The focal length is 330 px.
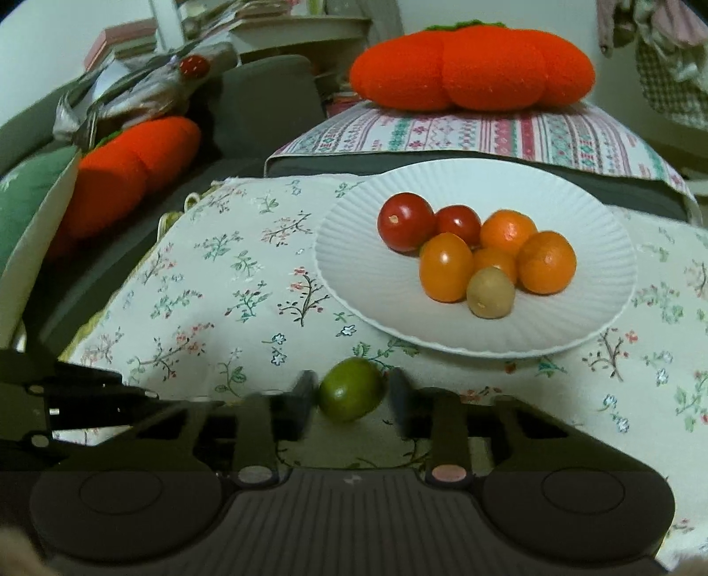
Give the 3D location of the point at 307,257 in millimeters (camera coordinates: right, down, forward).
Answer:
(-36, -36, 270)

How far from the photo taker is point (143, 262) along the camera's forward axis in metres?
0.327

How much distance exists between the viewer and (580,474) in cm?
4.7

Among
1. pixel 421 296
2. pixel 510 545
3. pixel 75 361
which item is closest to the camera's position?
pixel 510 545

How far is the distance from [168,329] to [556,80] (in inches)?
18.14

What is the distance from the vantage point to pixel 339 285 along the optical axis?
0.175 metres

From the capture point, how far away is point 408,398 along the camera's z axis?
0.325 feet

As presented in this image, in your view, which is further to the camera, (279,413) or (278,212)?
(278,212)

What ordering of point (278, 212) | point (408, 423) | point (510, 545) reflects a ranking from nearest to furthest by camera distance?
point (510, 545) → point (408, 423) → point (278, 212)

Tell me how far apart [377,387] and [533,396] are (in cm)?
8.0

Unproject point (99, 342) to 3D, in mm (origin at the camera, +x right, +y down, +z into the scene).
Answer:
(-241, 39, 246)

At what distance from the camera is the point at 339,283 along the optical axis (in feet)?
0.580

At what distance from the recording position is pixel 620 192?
0.243m

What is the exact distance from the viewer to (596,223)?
0.180m

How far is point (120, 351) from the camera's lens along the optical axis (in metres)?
0.233

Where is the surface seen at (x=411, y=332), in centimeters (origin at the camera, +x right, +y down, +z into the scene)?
(2.6, 1.4, 14.3)

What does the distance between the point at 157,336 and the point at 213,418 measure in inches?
7.93

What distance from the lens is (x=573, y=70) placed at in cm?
23.9

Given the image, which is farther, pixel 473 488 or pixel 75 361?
pixel 75 361

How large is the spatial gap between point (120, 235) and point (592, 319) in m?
0.486

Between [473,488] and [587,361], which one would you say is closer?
[473,488]

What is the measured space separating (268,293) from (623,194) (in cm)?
36.2

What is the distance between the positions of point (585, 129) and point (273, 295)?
1.230 ft
